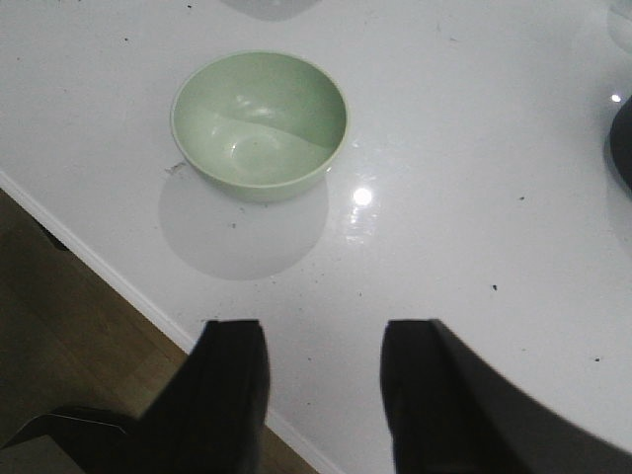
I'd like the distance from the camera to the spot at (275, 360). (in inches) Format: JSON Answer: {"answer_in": 13.4}
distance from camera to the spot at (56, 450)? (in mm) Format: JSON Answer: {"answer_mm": 832}
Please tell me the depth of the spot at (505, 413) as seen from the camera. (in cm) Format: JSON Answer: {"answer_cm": 7.8}
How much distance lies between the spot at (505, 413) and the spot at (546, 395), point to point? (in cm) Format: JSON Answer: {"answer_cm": 30.5}
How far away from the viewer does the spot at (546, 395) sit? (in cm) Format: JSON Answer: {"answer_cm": 33.9}
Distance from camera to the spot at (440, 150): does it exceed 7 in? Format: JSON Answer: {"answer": true}
